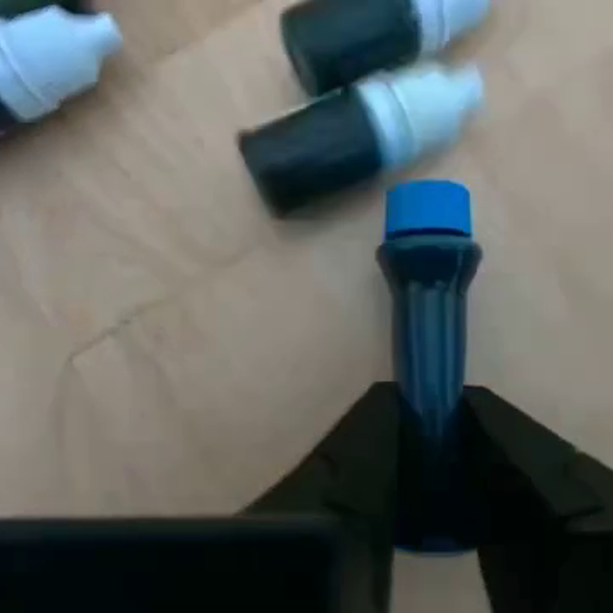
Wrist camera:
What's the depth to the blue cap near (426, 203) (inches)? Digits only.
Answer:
3.7
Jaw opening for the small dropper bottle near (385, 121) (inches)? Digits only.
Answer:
0.7
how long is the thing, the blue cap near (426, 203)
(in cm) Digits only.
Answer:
1.5
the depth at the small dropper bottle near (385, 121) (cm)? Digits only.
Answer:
10.3
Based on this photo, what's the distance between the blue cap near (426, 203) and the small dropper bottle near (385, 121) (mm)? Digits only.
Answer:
20
